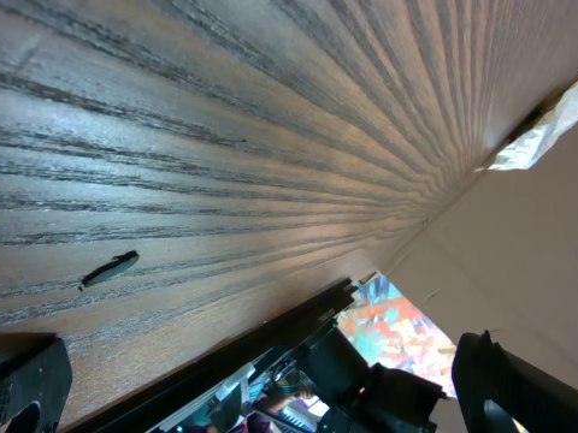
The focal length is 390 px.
[request] Give the 3D distance separating point column 241, row 279 and point column 245, row 184.
a. 23.4 centimeters b. 40.5 centimeters c. 13.5 centimeters d. 7.8 centimeters
[reply] d
[request] From the camera's point of view, is point column 245, row 184 or point column 548, row 31 farther away?
a. point column 245, row 184 b. point column 548, row 31
[reply] b
[request] Point column 223, row 104 to point column 548, row 31, how far?
a. 21.0 centimeters b. 44.2 centimeters c. 93.4 centimeters
[reply] a
